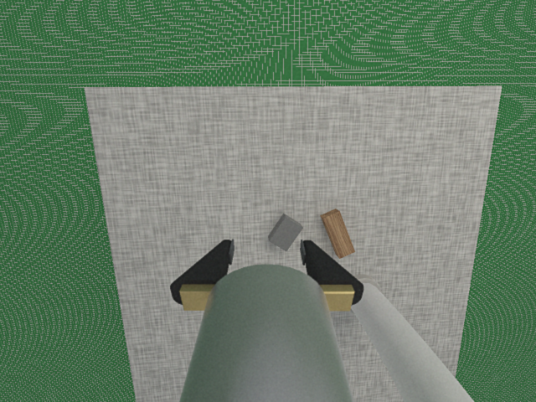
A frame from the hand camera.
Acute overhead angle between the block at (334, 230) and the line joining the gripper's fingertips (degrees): 66
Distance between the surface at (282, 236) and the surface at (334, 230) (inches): 4
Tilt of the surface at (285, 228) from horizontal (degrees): 1
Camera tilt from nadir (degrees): 12
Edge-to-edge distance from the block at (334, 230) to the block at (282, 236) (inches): 2
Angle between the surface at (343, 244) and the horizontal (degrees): 0
